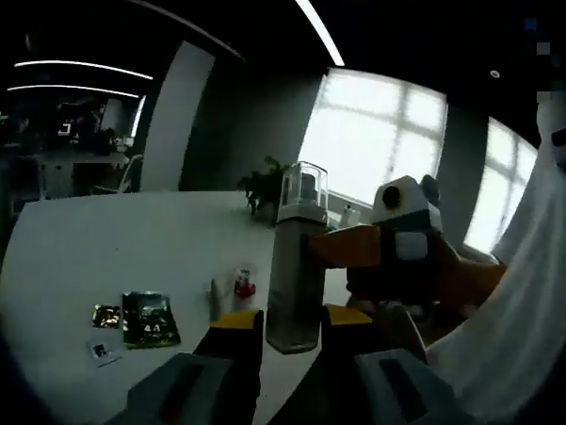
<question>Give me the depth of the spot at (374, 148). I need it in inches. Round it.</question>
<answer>87</answer>
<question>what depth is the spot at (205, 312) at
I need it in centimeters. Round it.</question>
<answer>39</answer>
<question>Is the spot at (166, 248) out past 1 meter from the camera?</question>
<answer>no</answer>
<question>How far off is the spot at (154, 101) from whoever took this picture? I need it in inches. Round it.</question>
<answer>80</answer>
